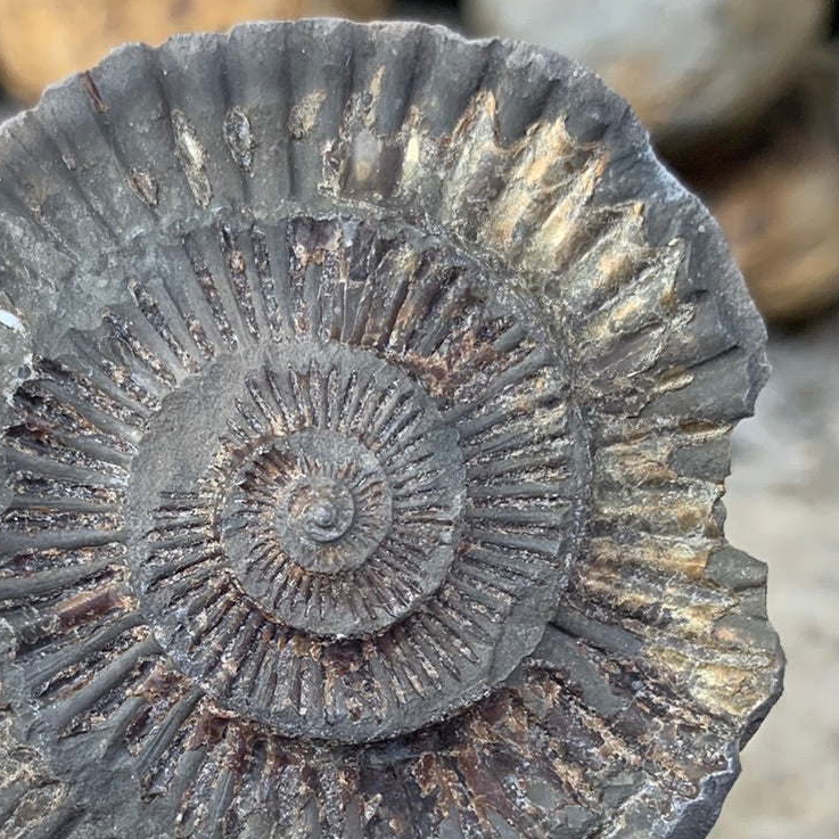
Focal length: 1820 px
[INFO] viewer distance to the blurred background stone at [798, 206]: 210 mm
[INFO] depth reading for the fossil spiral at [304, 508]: 125 mm
